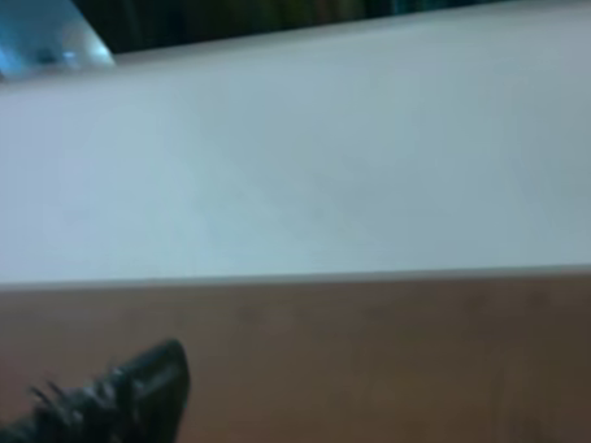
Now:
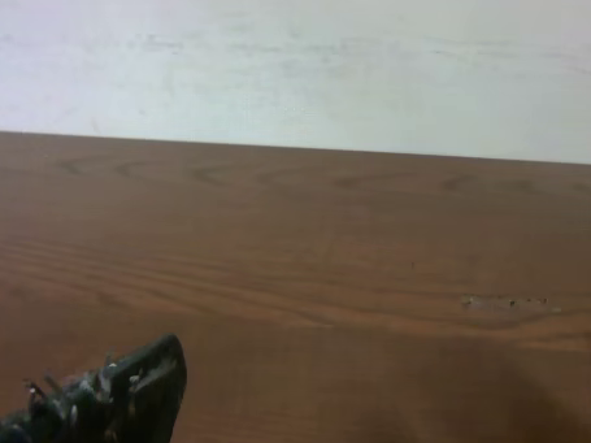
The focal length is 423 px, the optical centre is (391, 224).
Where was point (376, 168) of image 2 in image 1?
[399, 291]
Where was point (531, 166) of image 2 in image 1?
[540, 275]
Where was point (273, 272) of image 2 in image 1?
[318, 412]
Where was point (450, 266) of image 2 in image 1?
[474, 393]
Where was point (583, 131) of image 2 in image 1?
[583, 240]
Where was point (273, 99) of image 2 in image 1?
[304, 237]
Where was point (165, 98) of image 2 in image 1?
[211, 243]
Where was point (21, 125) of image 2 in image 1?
[89, 275]
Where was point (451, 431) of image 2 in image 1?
out of view
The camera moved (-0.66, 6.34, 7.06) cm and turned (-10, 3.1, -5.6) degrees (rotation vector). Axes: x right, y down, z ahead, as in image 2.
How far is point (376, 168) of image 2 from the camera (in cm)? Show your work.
Same point in image 1: (399, 291)
Lens distortion: small
Corrected for the turn = (399, 291) rotated by (10, -3.1, 5.6) degrees = (373, 216)
Parallax in y = 216 - 168 = 48 px
Pixels from centre = 216 - 224 = -8 px
Depth = (focal length × move down - pixels from centre × move ahead) / parallax = (423 × 6.34 - (-8) × 7.06) / 48 = (2681.82 - (-56.48)) / 48 = 2738.3 / 48 = 57.0 cm
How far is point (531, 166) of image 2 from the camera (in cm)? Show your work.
Same point in image 1: (540, 275)
Lens distortion: small
Corrected for the turn = (540, 275) rotated by (10, -3.1, 5.6) degrees = (512, 214)
Parallax in y = 214 - 166 = 48 px
Pixels from centre = 214 - 224 = -10 px
Depth = (focal length × move down - pixels from centre × move ahead) / parallax = (423 × 6.34 - (-10) × 7.06) / 48 = (2681.82 - (-70.6)) / 48 = 2752.42 / 48 = 57.3 cm
